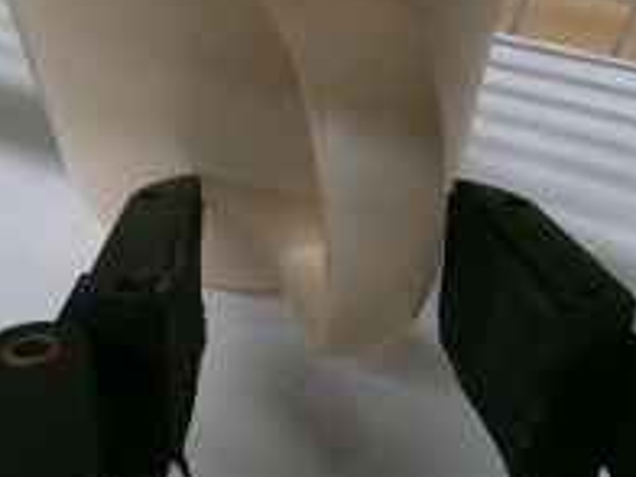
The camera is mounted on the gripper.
1. What distance is pixel (66, 202) from the camera at? Use cm.
14.7
2. Work out how far pixel (543, 1) is from the camera's viewpoint. Use cm.
20.8
3. What distance separates pixel (251, 358) from the camera? Use cm.
13.0
4. I'm wondering how far pixel (251, 358) is from pixel (66, 235). Use cm.
4.8
5. Of pixel (400, 423) and pixel (530, 8), which has the smaller depth?
pixel (400, 423)
6. Range to pixel (66, 235)? Use cm.
14.3
7. Based on this photo, what's the distance between pixel (400, 423) and pixel (108, 11)? Use cm.
8.5
